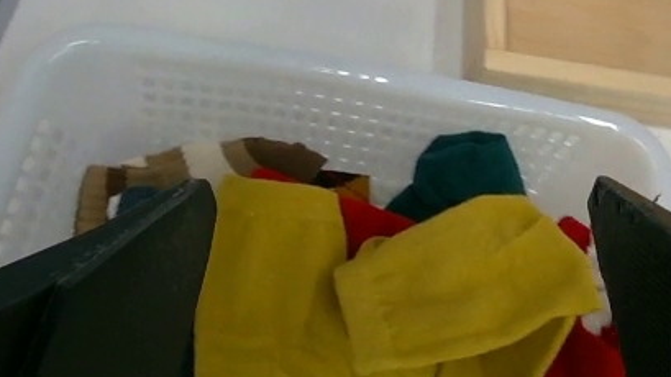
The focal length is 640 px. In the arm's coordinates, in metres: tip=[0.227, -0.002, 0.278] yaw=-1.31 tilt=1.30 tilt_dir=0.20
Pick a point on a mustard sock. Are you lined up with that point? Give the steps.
Mustard sock: at (478, 292)
Going straight down, the gripper lands at: (327, 298)
Error right in the image ≈ 0.061 m
Error up in the image ≈ -0.001 m
Image right, in the arm's axes = (cos(yaw), sin(yaw)) = (cos(-1.31), sin(-1.31)) = (0.258, -0.966)
Image up, in the arm's axes = (-sin(yaw), cos(yaw)) = (0.966, 0.258)
Move = error right × image right + error up × image up = 0.061 × (0.258, -0.966) + (-0.001) × (0.966, 0.258) = (0.015, -0.059) m
Target = tip + move = (0.227, -0.002) + (0.015, -0.059) = (0.242, -0.061) m
Length of the move = √(0.015² + (-0.059)²) = 0.061 m
Lined up (within 0.02 m)? 0.061 ≥ 0.02, so no
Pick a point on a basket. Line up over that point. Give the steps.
Basket: at (107, 94)
Going straight down, the gripper lands at: (327, 298)
Error right in the image ≈ -0.120 m
Error up in the image ≈ 0.105 m
Image right, in the arm's axes = (cos(yaw), sin(yaw)) = (cos(-1.31), sin(-1.31)) = (0.258, -0.966)
Image up, in the arm's axes = (-sin(yaw), cos(yaw)) = (0.966, 0.258)
Move = error right × image right + error up × image up = -0.120 × (0.258, -0.966) + 0.105 × (0.966, 0.258) = (0.070, 0.143) m
Target = tip + move = (0.227, -0.002) + (0.070, 0.143) = (0.297, 0.141) m
Length of the move = √(0.070² + 0.143²) = 0.159 m
Lined up already (within 0.02 m)? 0.159 ≥ 0.02, so no
